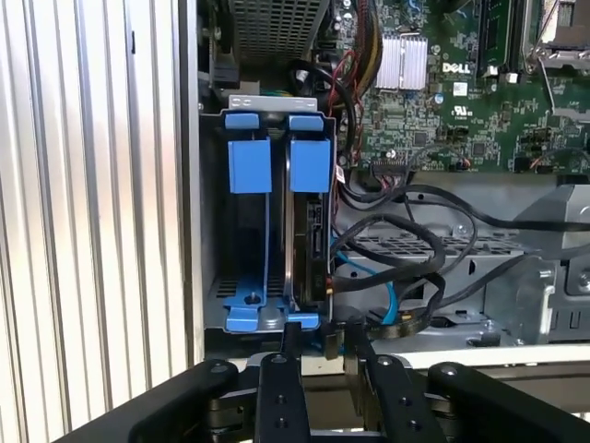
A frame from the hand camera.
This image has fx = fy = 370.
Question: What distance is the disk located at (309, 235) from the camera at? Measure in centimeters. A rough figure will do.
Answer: I'd say 20 cm.

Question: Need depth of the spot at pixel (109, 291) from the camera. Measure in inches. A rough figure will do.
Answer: Around 13 in.

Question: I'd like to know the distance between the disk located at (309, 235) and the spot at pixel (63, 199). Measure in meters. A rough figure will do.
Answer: It's about 0.25 m.

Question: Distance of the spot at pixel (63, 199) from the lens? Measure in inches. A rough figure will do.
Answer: Depth: 13 in.

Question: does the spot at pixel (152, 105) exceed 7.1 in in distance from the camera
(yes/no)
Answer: yes

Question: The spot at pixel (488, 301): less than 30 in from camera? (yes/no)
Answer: yes

